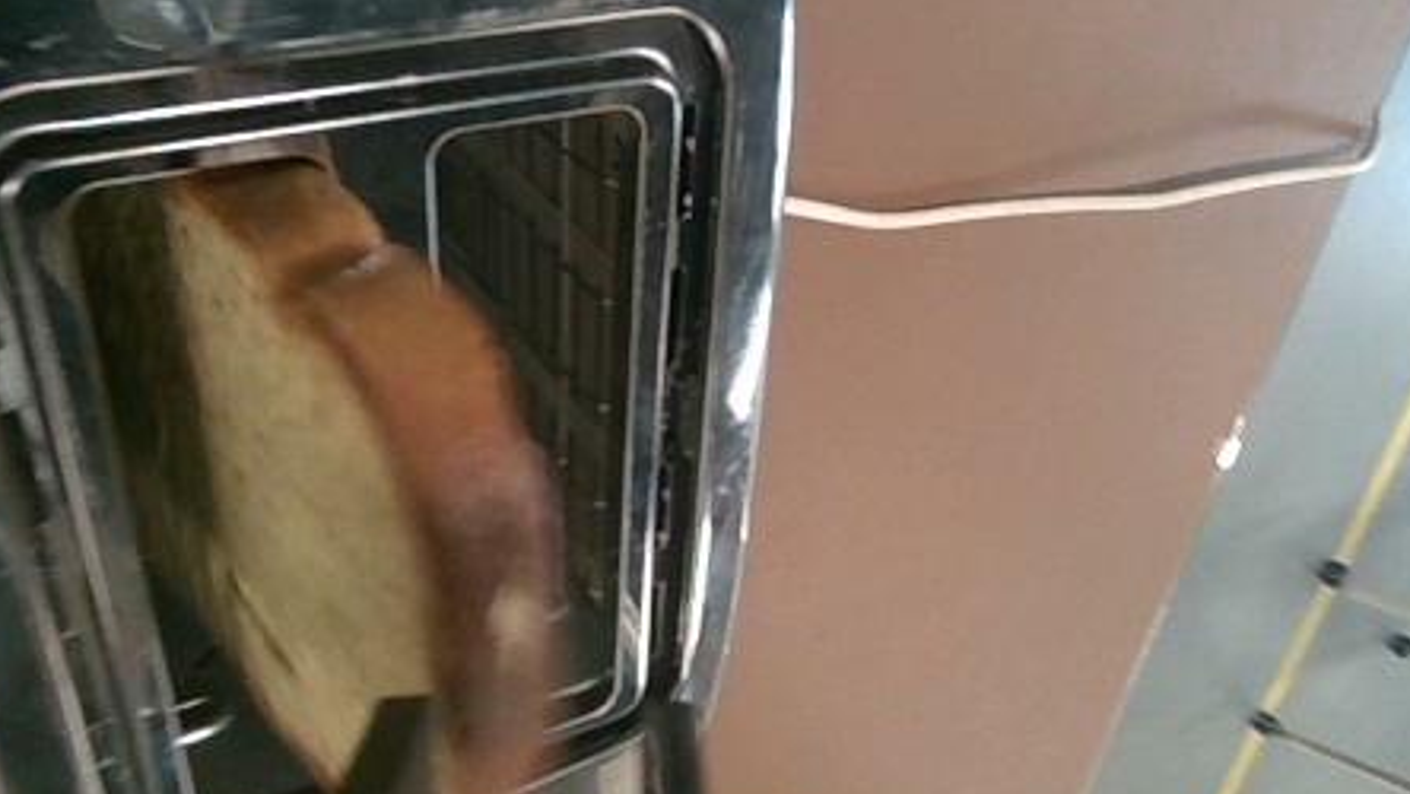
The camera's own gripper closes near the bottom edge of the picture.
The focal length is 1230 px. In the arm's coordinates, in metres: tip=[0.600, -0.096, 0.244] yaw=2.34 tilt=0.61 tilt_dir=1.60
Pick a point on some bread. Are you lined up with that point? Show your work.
Bread: pixel (335, 465)
Spot straight below the gripper: (513, 721)
Gap right in the picture: about -0.014 m
Gap up in the picture: about 0.033 m
Picture right, in the arm's axes = (cos(yaw), sin(yaw)) = (cos(2.34), sin(2.34)) = (-0.696, 0.718)
Picture up, in the arm's axes = (-sin(yaw), cos(yaw)) = (-0.718, -0.696)
Move = gap right * picture right + gap up * picture up = -0.014 * (-0.696, 0.718) + 0.033 * (-0.718, -0.696) = (-0.014, -0.033) m
Target = tip + move = (0.600, -0.096) + (-0.014, -0.033) = (0.586, -0.129) m
Distance to move = sqrt((-0.014)^2 + (-0.033)^2) = 0.036 m
Lined up (within 0.02 m)? 0.036 >= 0.02, so no
